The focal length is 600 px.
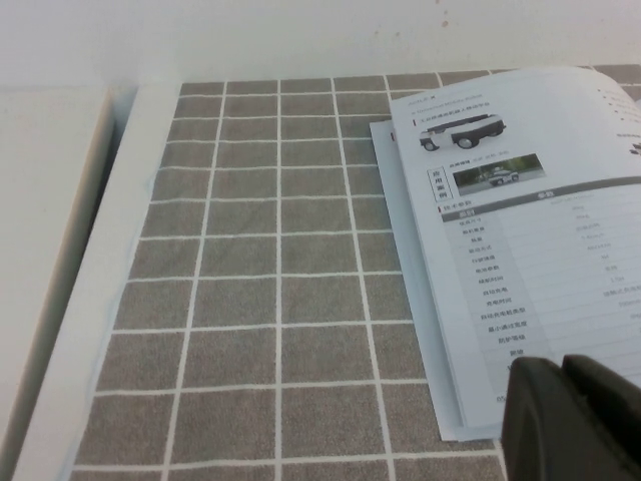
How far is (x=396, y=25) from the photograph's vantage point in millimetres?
541

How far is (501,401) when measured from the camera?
0.910ft

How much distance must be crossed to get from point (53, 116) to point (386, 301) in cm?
35.0

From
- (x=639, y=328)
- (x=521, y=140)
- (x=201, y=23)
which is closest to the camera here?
(x=639, y=328)

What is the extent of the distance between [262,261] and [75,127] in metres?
0.242

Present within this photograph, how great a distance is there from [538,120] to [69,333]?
0.326 meters

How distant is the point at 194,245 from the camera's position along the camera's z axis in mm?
378

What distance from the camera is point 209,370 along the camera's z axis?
30.2cm

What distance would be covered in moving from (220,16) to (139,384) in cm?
34.8

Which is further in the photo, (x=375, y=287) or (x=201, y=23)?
(x=201, y=23)

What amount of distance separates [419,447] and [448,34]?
40.7 cm

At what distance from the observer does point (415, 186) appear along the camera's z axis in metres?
0.399

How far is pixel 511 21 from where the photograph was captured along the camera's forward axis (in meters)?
0.548

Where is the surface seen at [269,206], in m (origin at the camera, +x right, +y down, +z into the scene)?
(-0.032, -0.028, 0.409)

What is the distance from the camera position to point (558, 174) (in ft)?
1.216

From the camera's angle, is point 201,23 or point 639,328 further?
point 201,23

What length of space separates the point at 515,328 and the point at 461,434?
6.3cm

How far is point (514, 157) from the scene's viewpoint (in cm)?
39.2

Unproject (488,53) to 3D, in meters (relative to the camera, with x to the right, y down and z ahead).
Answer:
(0.159, -0.181, 0.567)

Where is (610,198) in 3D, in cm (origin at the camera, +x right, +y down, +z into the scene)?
(16.7, -2.8, 34.8)

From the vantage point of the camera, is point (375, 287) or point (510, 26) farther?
point (510, 26)

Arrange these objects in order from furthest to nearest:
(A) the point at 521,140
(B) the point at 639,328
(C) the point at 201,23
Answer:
(C) the point at 201,23 → (A) the point at 521,140 → (B) the point at 639,328

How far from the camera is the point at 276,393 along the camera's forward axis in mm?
290
